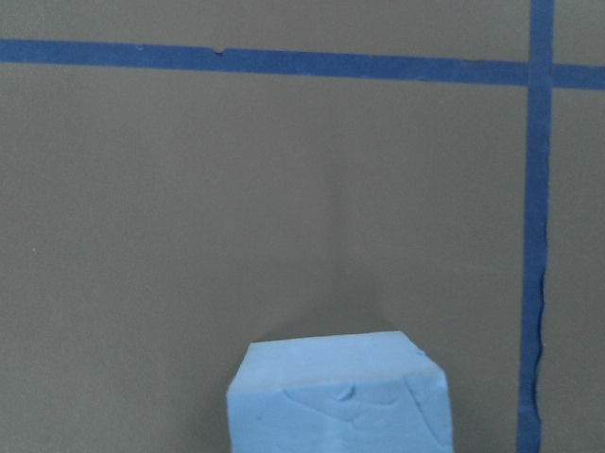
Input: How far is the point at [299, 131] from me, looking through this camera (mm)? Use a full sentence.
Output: The distance between the lens and the point at [299, 131] is 180 mm.
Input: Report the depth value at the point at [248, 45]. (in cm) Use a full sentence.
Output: The point at [248, 45] sits 18.0 cm from the camera.
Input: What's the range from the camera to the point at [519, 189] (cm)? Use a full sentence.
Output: The depth of the point at [519, 189] is 18.0 cm.
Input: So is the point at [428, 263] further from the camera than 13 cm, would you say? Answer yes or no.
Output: yes
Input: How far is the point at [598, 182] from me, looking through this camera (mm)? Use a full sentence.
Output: The point at [598, 182] has a depth from the camera of 180 mm.
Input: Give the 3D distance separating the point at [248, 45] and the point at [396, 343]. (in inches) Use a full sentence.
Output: A string stretched from the point at [248, 45] to the point at [396, 343] would measure 5.2 in.
